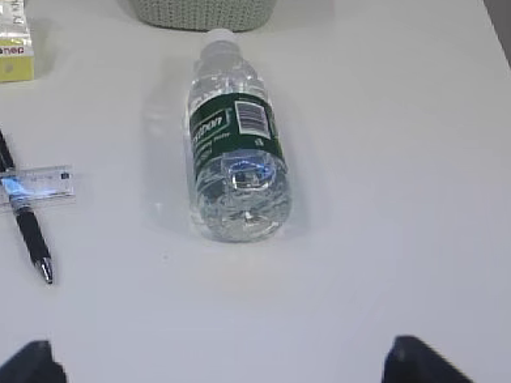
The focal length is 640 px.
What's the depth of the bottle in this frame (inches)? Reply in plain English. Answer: That's 15.4 inches.
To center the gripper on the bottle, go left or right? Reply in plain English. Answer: I'm going with right.
